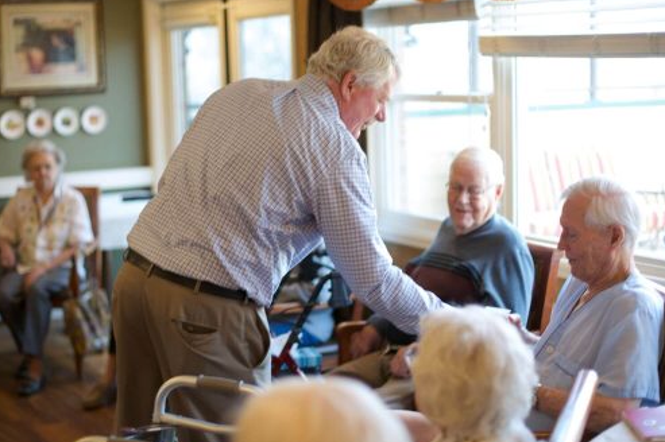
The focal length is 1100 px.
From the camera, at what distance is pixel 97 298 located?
555 centimetres

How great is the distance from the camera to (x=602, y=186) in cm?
278

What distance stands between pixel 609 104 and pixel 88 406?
2.68 meters

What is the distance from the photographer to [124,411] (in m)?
2.97

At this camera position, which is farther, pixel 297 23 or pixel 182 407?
pixel 297 23

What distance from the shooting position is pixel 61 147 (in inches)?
276

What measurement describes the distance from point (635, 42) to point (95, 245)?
3.14m

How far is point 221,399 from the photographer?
2.83 meters

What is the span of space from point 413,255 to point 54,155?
1969mm

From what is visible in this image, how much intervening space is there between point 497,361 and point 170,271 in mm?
1135

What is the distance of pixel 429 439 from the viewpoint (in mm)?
2630

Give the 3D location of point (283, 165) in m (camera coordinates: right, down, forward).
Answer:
(-0.12, -0.14, 2.68)

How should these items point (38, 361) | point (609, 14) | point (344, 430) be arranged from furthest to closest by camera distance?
point (38, 361) > point (609, 14) > point (344, 430)

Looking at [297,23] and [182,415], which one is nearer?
[182,415]

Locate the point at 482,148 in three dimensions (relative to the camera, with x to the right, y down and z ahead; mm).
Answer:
(516, -249, 3798)

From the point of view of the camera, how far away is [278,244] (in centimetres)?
276

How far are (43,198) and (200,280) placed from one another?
10.5 feet

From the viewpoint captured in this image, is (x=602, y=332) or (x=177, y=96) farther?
(x=177, y=96)

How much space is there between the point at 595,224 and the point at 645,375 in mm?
397

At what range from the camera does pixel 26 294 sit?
549 cm

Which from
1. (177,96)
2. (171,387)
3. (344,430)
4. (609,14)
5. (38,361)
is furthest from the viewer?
(177,96)

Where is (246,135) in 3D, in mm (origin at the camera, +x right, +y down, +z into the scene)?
(-215, -213, 2727)

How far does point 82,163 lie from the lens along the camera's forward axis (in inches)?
279
